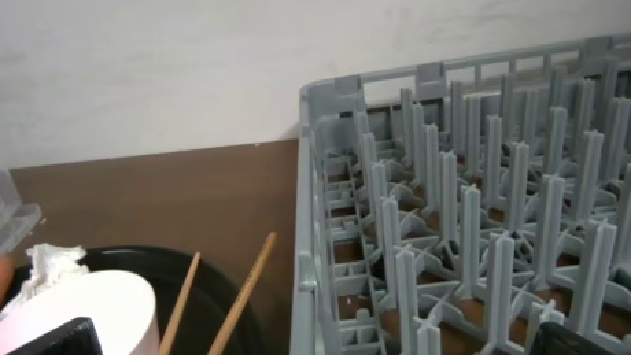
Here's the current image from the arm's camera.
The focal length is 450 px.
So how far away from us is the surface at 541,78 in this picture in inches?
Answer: roughly 20.7 in
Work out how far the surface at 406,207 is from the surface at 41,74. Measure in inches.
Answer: roughly 22.0 in
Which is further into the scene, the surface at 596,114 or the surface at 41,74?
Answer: the surface at 41,74
